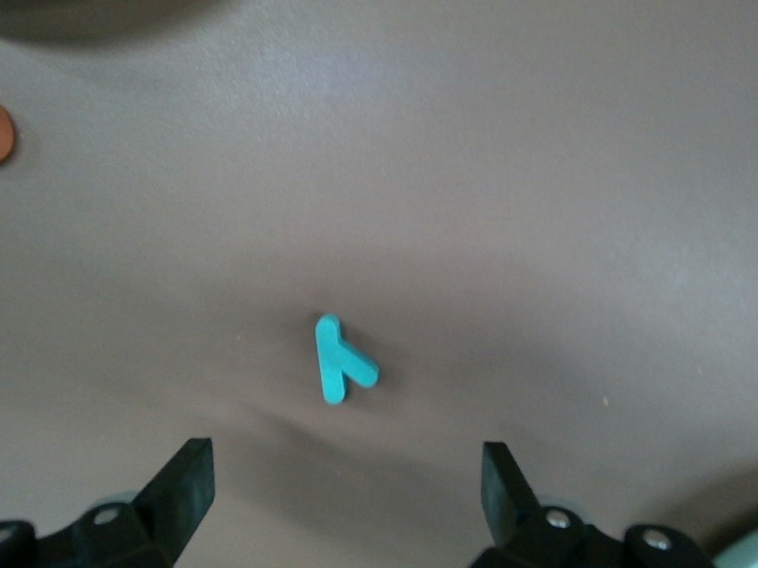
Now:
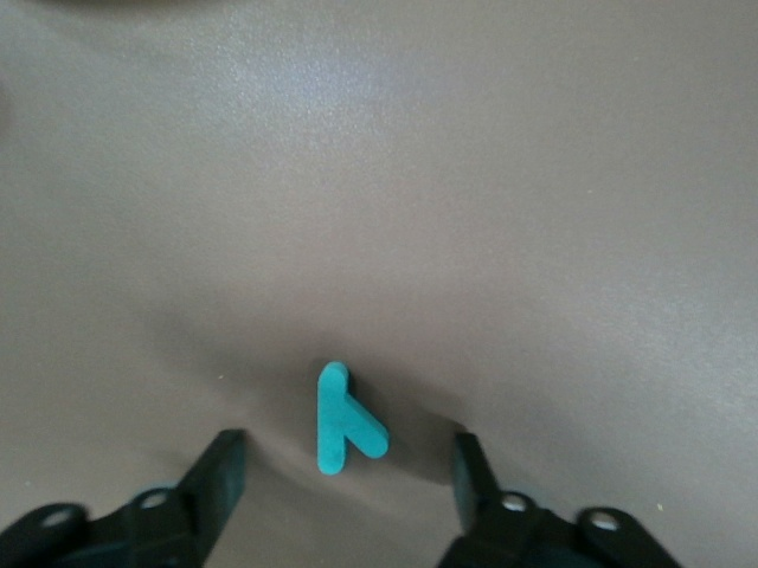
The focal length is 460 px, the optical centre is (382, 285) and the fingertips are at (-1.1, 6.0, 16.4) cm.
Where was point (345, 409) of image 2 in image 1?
[340, 350]
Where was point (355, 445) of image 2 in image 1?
[352, 378]
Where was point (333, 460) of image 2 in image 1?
[335, 391]
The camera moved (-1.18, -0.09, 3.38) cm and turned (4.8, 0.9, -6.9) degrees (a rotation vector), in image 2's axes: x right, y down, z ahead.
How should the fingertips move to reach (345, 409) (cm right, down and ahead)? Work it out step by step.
Match in image 1: (340, 350)
Lens distortion: small
With the camera's turn undone = (340, 350) rotated by (-4.8, -0.9, 6.9) degrees = (322, 384)
Disparity in y = 384 - 409 = -25 px
Pixels from centre = 384 - 285 = 99 px
Depth = (focal length * move down - pixels from centre * move ahead) / disparity = (460 * (-0.09) - 99 * 3.38) / (-25) = (-41.4 - 334.62) / (-25) = -376.02 / (-25) = 15.0 cm
Right of the camera = (x - centre x) * depth / focal length = (345 - 382) * 15.0 / 460 = -1.2 cm
Down from the camera = (y - centre y) * depth / focal length = (409 - 285) * 15.0 / 460 = 4.0 cm
From the fingertips = (right, down, depth) - fingertips = (-1.2, 4.0, 15.0) - (-1.1, 6.0, 16.4) = (-0.1, -2.0, -1.4) cm
If I closed now, would that point be between the fingertips? no
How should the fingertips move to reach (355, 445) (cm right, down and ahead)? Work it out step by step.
Match in image 1: (352, 378)
Lens distortion: small
With the camera's turn undone = (352, 378) rotated by (-4.8, -0.9, 6.9) degrees = (331, 414)
Disparity in y = 414 - 445 = -31 px
Pixels from centre = 414 - 285 = 129 px
Depth = (focal length * move down - pixels from centre * move ahead) / disparity = (460 * (-0.09) - 129 * 3.38) / (-31) = (-41.4 - 436.02) / (-31) = -477.42 / (-31) = 15.4 cm
Right of the camera = (x - centre x) * depth / focal length = (355 - 382) * 15.4 / 460 = -0.9 cm
Down from the camera = (y - centre y) * depth / focal length = (445 - 285) * 15.4 / 460 = 5.4 cm
From the fingertips = (right, down, depth) - fingertips = (-0.9, 5.4, 15.4) - (-1.1, 6.0, 16.4) = (0.2, -0.6, -1.0) cm
If I closed now, would that point be between the fingertips? yes
